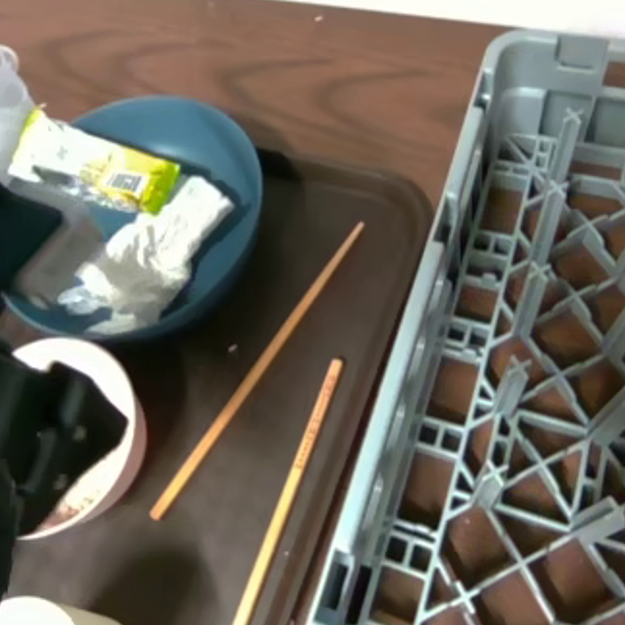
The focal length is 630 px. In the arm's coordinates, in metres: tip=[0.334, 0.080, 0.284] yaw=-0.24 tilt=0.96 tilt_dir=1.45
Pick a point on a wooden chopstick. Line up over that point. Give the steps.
Wooden chopstick: at (217, 426)
Going straight down, the gripper lands at: (405, 598)
Error right in the picture ≈ -0.113 m
Error up in the picture ≈ 0.099 m
Picture right, in the arm's axes = (cos(yaw), sin(yaw)) = (cos(-0.24), sin(-0.24)) = (0.971, -0.238)
Picture up, in the arm's axes = (-sin(yaw), cos(yaw)) = (0.238, 0.971)
Move = error right × picture right + error up × picture up = -0.113 × (0.971, -0.238) + 0.099 × (0.238, 0.971) = (-0.086, 0.123) m
New position = tip + move = (0.334, 0.080) + (-0.086, 0.123) = (0.248, 0.203) m
Length of the move = √((-0.086)² + 0.123²) = 0.150 m
Lined up to begin with (within 0.02 m)? 0.150 ≥ 0.02, so no
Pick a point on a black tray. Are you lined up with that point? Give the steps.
Black tray: at (153, 573)
Going straight down, the gripper lands at: (405, 598)
Error right in the picture ≈ -0.146 m
Error up in the picture ≈ 0.014 m
Picture right, in the arm's axes = (cos(yaw), sin(yaw)) = (cos(-0.24), sin(-0.24)) = (0.971, -0.238)
Picture up, in the arm's axes = (-sin(yaw), cos(yaw)) = (0.238, 0.971)
Move = error right × picture right + error up × picture up = -0.146 × (0.971, -0.238) + 0.014 × (0.238, 0.971) = (-0.138, 0.048) m
New position = tip + move = (0.334, 0.080) + (-0.138, 0.048) = (0.196, 0.128) m
Length of the move = √((-0.138)² + 0.048²) = 0.146 m
Lined up (within 0.02 m)? 0.146 ≥ 0.02, so no
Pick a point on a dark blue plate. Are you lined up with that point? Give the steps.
Dark blue plate: at (171, 126)
Going straight down, the gripper lands at: (405, 598)
Error right in the picture ≈ -0.157 m
Error up in the picture ≈ 0.325 m
Picture right, in the arm's axes = (cos(yaw), sin(yaw)) = (cos(-0.24), sin(-0.24)) = (0.971, -0.238)
Picture up, in the arm's axes = (-sin(yaw), cos(yaw)) = (0.238, 0.971)
Move = error right × picture right + error up × picture up = -0.157 × (0.971, -0.238) + 0.325 × (0.238, 0.971) = (-0.075, 0.353) m
New position = tip + move = (0.334, 0.080) + (-0.075, 0.353) = (0.259, 0.433) m
Length of the move = √((-0.075)² + 0.353²) = 0.361 m
Lined up (within 0.02 m)? 0.361 ≥ 0.02, so no
